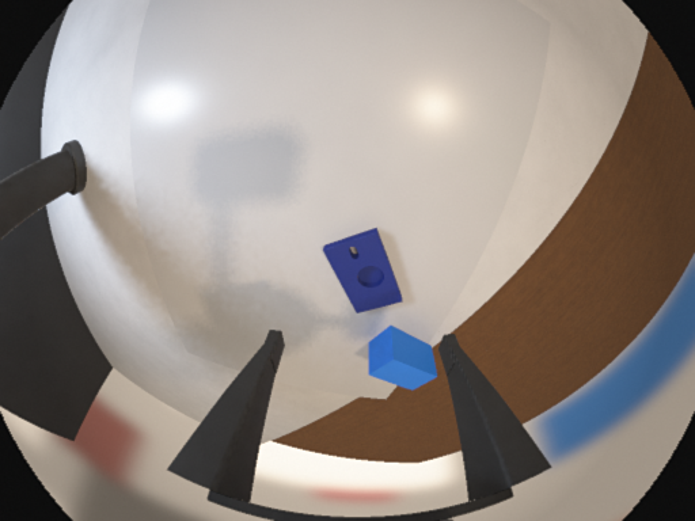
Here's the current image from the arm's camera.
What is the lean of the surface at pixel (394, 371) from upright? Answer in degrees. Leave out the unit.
90
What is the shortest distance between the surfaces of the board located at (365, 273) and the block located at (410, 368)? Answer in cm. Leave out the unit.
4.1
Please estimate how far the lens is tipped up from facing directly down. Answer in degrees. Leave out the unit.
33
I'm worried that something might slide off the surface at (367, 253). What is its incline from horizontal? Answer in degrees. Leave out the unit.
1
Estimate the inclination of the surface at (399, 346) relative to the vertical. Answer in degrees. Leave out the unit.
0
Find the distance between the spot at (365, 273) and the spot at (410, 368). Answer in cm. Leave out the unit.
12.3
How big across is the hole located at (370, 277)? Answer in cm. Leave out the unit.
2.6
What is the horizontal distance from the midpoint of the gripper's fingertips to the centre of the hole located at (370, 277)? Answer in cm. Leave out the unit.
1.1
